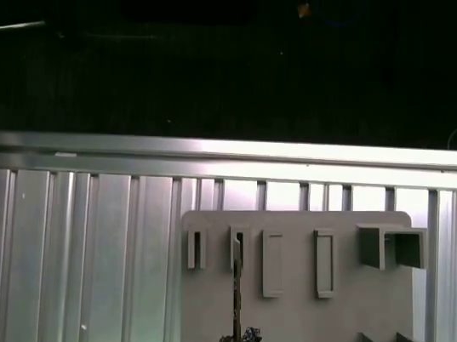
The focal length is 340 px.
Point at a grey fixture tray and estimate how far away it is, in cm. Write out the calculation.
Location: (327, 284)
Edge pixels: (182, 308), (412, 309)
Span in pixels = √((412 - 182)² + (309 - 308)²) = 230 px
True span ≈ 20.5 cm
Depth = focal length × true span / span in pixels = 340 × 20.5 / 230 = 30.3 cm
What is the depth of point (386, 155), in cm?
31.0
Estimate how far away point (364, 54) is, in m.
1.091
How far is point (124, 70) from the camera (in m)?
1.103
